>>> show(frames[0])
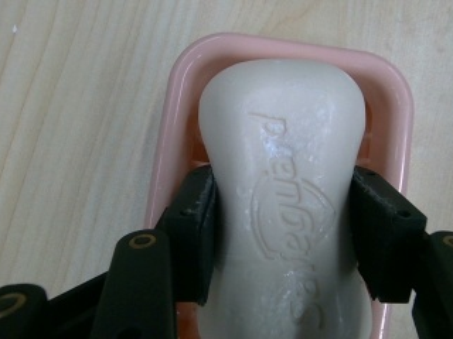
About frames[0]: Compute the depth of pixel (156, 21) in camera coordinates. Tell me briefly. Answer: Pixel (156, 21) sits 14.1 cm from the camera.
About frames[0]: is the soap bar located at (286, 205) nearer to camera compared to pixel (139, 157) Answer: yes
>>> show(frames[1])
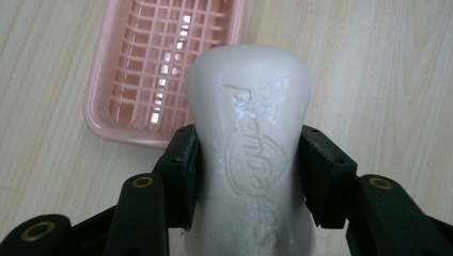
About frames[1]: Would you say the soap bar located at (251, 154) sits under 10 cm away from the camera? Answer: yes
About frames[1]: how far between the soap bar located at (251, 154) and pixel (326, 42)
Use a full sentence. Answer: The real-world distance between the soap bar located at (251, 154) and pixel (326, 42) is approximately 13.7 cm.
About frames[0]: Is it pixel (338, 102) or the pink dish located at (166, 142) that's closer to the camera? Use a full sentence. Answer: Pixel (338, 102) and the pink dish located at (166, 142) differ in depth, and the closer of them is pixel (338, 102).
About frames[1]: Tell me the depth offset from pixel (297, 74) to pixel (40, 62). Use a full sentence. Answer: Along the optical axis, pixel (40, 62) is offset behind pixel (297, 74) by 9.2 cm.
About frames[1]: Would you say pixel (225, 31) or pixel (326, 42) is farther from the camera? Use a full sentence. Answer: When pixel (225, 31) and pixel (326, 42) are compared by camera distance, the farther is pixel (326, 42).
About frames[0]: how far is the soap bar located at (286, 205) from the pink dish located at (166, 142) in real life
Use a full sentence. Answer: The real-world distance between the pink dish located at (166, 142) and the soap bar located at (286, 205) is approximately 5.2 cm.
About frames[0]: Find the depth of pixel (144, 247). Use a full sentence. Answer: The estimated depth of pixel (144, 247) from the camera is 6.6 cm.
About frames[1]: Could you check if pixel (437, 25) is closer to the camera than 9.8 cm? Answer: no
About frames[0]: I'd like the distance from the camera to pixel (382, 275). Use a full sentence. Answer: Seen from the camera, pixel (382, 275) lies at a depth of 6.8 cm.
